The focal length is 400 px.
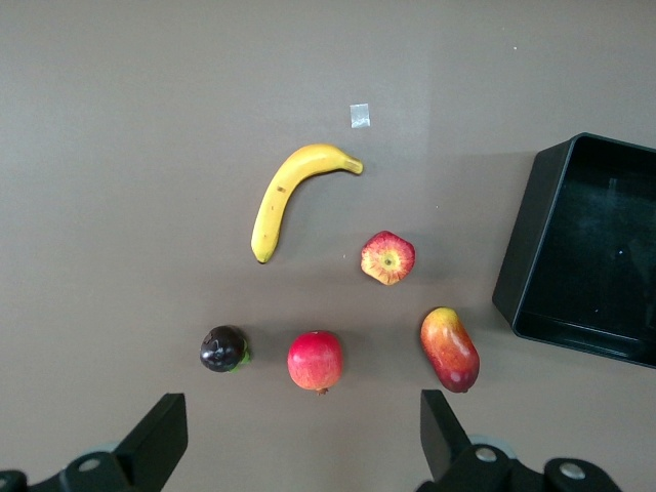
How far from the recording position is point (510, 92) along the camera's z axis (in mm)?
516

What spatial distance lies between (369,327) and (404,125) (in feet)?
0.931

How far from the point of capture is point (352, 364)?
0.583 meters

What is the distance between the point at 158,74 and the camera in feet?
1.724

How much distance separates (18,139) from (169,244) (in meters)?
0.250

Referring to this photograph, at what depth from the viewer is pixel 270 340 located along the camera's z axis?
1.907 feet

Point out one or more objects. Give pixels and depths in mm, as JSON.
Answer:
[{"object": "apple", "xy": [387, 257], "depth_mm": 492}, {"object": "banana", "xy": [286, 193], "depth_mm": 512}]

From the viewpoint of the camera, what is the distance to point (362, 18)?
1.663ft

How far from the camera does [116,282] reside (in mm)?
575

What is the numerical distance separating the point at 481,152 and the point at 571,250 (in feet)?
0.614

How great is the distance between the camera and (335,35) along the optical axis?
0.511 m

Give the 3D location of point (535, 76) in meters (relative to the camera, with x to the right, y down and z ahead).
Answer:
(0.266, -0.226, 0.512)

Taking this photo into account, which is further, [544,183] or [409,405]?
[409,405]

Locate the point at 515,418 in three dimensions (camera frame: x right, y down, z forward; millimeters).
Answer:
(275, 252, 590)

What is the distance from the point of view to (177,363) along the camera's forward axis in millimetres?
593

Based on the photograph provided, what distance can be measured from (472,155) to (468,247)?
0.125m

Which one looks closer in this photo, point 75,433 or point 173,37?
point 173,37

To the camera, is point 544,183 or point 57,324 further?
point 57,324
